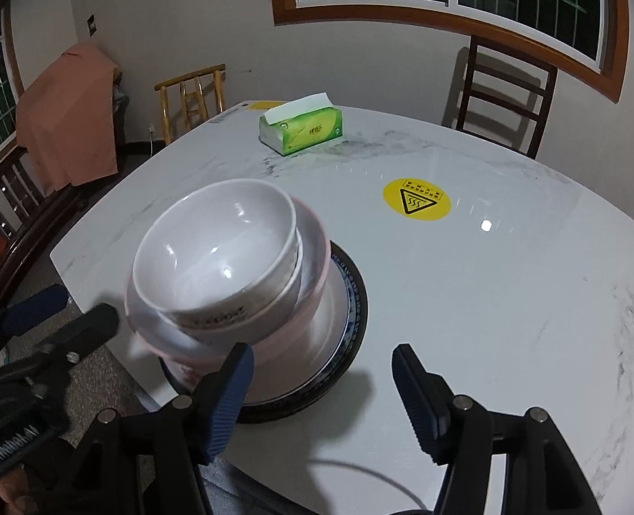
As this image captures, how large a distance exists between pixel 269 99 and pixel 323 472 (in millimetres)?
1500

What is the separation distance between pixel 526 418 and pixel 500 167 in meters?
0.526

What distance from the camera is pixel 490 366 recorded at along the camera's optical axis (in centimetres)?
20.5

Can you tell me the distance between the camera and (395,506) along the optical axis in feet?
0.453

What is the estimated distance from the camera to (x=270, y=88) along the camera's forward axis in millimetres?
1212

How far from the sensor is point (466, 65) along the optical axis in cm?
77.4

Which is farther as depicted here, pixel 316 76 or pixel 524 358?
pixel 316 76

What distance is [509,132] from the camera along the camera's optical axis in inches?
34.10

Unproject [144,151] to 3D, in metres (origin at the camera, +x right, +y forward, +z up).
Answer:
(-1.535, 1.982, 0.972)

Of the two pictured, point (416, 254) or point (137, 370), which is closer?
point (137, 370)

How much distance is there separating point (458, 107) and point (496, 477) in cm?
121.0

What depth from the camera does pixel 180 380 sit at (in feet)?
0.587

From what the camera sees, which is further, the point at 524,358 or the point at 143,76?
the point at 143,76

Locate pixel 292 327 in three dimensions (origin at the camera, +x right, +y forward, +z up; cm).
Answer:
(-1.4, 15.1, -3.9)

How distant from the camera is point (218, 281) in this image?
0.209m

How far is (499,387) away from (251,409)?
0.704 ft

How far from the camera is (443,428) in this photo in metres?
0.063

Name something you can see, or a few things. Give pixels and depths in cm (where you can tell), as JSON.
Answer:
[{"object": "orange cloth", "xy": [68, 115]}, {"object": "yellow warning sticker", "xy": [416, 199], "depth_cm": 36.5}]
